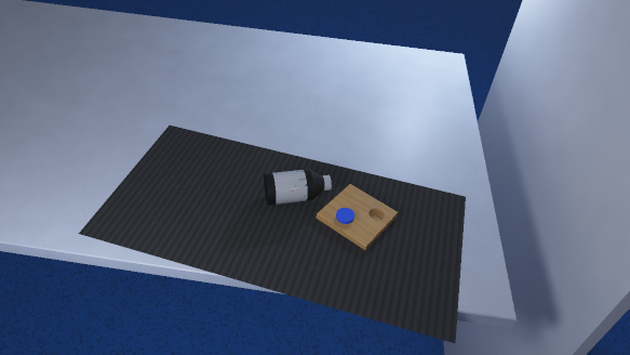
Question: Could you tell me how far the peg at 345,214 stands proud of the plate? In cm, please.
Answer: 0.8 centimetres

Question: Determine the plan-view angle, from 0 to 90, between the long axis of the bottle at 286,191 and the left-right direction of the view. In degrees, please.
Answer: 13 deg

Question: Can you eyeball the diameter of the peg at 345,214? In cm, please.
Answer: 3.5 centimetres

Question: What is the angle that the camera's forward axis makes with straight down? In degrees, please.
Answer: 46 deg

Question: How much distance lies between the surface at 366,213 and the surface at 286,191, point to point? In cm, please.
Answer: 16.0 centimetres

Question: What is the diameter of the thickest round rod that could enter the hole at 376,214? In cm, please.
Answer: 3.0 centimetres

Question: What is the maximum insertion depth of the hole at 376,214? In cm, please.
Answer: 0.8 centimetres

